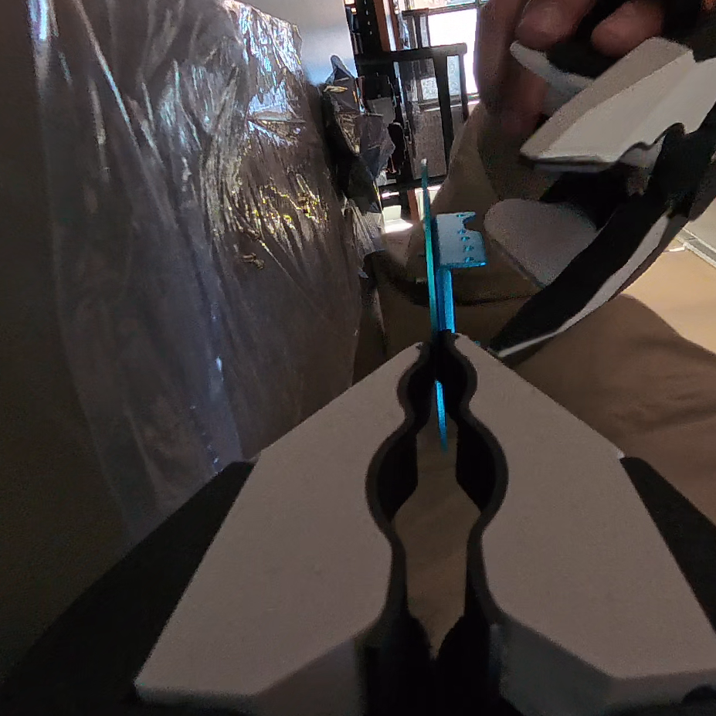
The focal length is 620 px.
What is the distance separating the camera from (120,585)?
0.257 ft

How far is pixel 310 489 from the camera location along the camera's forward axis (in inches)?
3.54

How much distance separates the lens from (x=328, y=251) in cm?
35.6

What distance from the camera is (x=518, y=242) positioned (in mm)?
240

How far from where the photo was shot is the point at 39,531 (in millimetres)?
94

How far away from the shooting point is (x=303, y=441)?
0.329 ft

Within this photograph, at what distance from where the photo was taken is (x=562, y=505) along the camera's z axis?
83 millimetres
